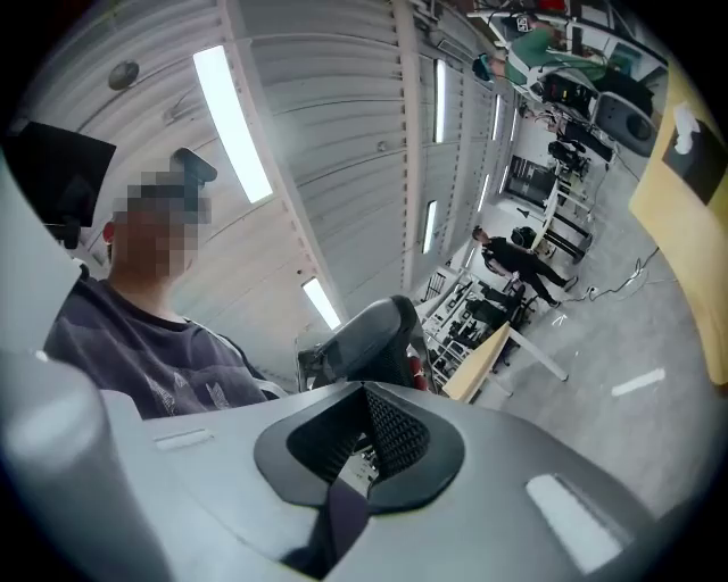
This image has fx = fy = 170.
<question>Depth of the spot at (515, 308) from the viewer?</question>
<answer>291.1 centimetres</answer>
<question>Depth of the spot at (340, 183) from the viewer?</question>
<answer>181.2 centimetres</answer>
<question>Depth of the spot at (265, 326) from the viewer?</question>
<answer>223.6 centimetres</answer>
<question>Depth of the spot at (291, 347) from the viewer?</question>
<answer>288.1 centimetres</answer>
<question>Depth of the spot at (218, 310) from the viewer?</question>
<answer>162.6 centimetres</answer>
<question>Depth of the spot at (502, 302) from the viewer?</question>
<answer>311.2 centimetres</answer>
